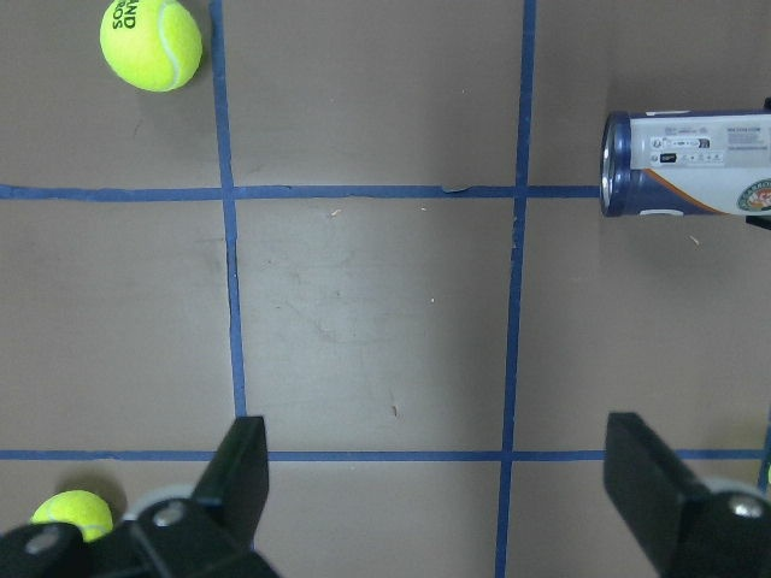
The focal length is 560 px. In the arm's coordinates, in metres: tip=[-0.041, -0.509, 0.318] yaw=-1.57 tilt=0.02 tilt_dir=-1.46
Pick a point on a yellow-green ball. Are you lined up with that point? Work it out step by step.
Yellow-green ball: pixel (148, 36)
Spot straight below the gripper: (410, 255)
Offset right in the image ≈ -0.176 m
Offset up in the image ≈ 0.162 m
Image right, in the arm's axes = (cos(yaw), sin(yaw)) = (cos(-1.57), sin(-1.57)) = (0.001, -1.000)
Image up, in the arm's axes = (-sin(yaw), cos(yaw)) = (1.000, 0.001)
Move = offset right × image right + offset up × image up = -0.176 × (0.001, -1.000) + 0.162 × (1.000, 0.001) = (0.162, 0.176) m
Goal = tip + move = (-0.041, -0.509) + (0.162, 0.176) = (0.121, -0.333) m
Distance to move = √(0.162² + 0.176²) = 0.239 m
Lined up (within 0.02 m)? 0.239 ≥ 0.02, so no
